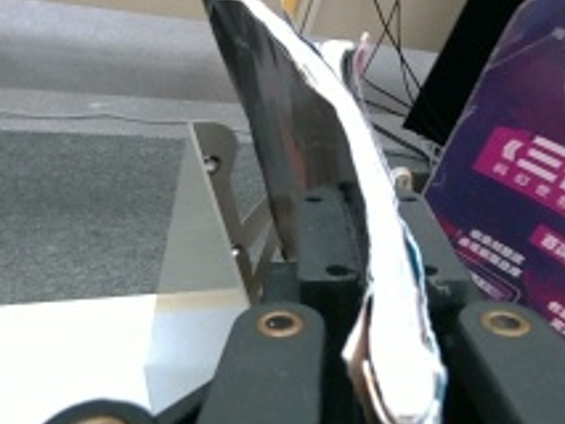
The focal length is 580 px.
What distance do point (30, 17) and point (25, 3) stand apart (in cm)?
9.6

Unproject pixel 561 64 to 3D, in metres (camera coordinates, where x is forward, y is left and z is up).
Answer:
(0.212, -0.107, 0.056)

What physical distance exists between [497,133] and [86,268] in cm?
111.8

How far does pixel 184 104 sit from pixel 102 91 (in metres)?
0.24

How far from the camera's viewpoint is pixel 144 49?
1.98 m

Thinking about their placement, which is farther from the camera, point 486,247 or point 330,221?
point 486,247

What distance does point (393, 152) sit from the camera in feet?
6.28

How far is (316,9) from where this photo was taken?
5.156ft

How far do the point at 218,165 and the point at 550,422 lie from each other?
0.657ft

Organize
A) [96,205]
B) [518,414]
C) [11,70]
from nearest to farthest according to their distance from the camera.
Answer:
1. [518,414]
2. [96,205]
3. [11,70]

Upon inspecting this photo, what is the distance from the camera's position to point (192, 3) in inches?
57.33

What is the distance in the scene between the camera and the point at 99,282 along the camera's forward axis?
3.974 ft

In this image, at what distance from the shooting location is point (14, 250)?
3.988 ft

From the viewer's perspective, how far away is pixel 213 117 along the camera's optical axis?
1789mm

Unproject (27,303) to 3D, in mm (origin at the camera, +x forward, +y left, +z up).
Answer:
(1130, 486, -174)

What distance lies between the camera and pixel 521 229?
24.8 cm

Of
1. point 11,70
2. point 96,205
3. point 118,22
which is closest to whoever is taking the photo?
point 96,205

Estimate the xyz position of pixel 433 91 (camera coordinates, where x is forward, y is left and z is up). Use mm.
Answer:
(1565, -420, 335)

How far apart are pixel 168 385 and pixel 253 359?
9.86 inches

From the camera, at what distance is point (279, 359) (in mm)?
67

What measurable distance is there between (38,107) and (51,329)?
139.7 centimetres

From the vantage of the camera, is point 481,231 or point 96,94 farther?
point 96,94

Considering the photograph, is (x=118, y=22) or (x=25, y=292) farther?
(x=118, y=22)
